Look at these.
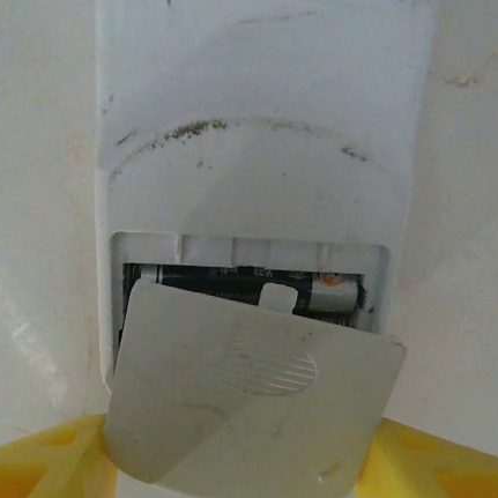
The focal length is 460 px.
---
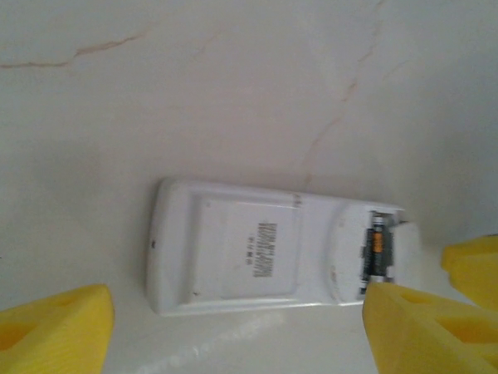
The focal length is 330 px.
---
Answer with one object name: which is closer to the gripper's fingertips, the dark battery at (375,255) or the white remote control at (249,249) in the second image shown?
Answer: The white remote control.
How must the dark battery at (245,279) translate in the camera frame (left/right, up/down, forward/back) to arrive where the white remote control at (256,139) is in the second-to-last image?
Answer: Right: 0.2 centimeters / up: 2.3 centimeters / back: 1.1 centimeters.
